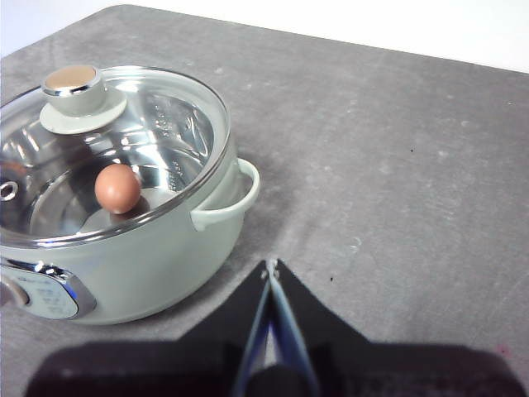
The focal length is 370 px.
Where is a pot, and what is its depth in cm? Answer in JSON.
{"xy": [158, 265], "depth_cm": 29.6}
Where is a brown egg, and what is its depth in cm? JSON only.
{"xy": [118, 187], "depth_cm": 36.0}
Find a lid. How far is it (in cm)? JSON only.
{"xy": [150, 124], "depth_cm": 41.1}
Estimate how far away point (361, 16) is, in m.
0.705
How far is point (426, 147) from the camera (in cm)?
51.2
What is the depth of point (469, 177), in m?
0.469
